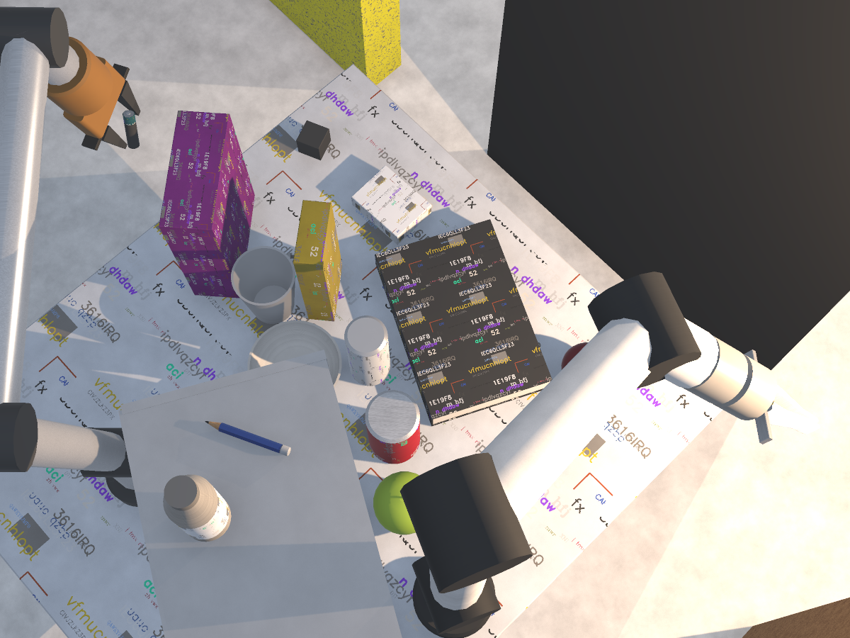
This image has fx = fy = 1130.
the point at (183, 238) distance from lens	4.4 ft.
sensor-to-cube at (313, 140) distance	5.2 ft.
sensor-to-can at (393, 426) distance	4.4 ft.
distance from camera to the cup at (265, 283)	5.0 ft.
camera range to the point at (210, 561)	3.7 ft.
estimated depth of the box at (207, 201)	4.4 ft.
